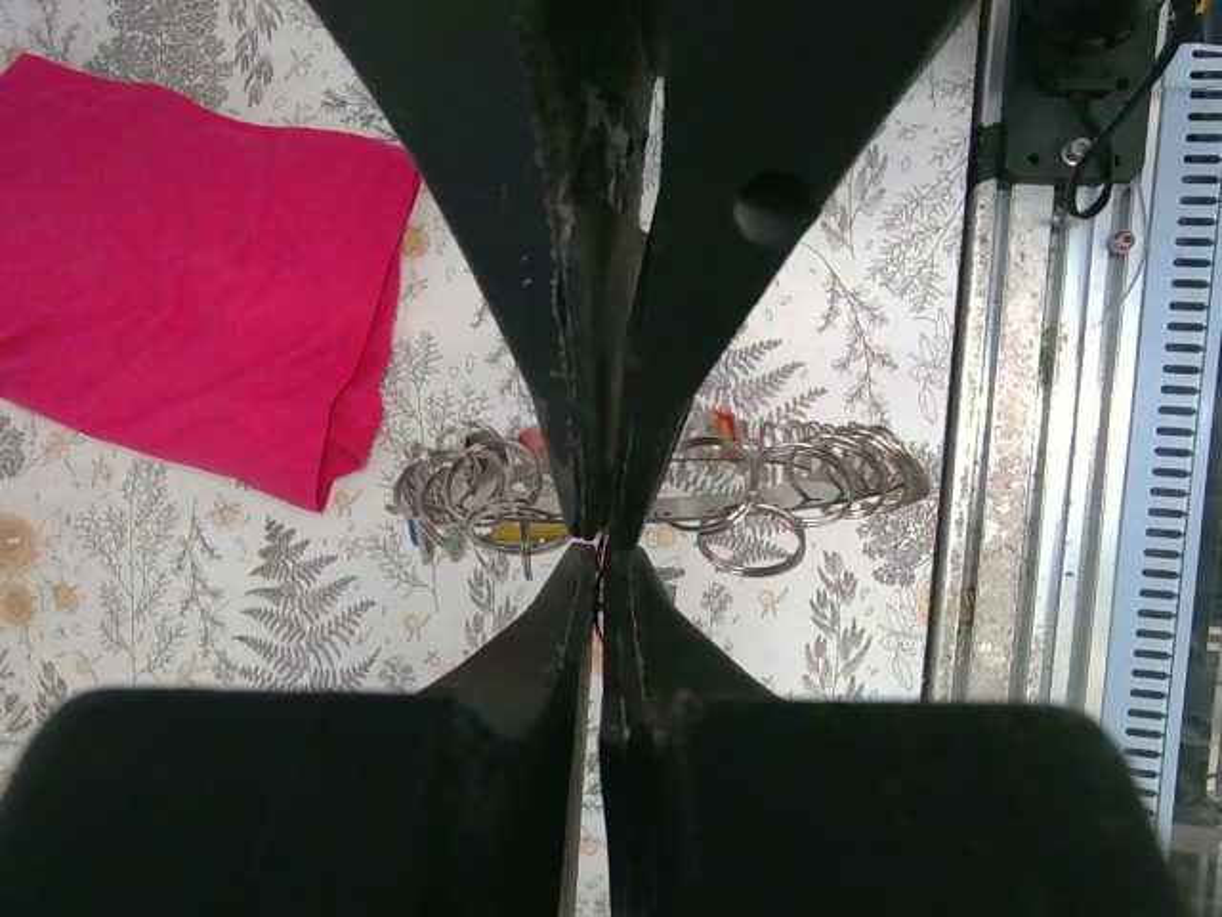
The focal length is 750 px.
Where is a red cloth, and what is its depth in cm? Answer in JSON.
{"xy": [201, 258], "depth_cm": 45.0}
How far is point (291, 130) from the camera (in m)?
0.446
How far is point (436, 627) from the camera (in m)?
0.454
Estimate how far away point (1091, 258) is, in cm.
39.6
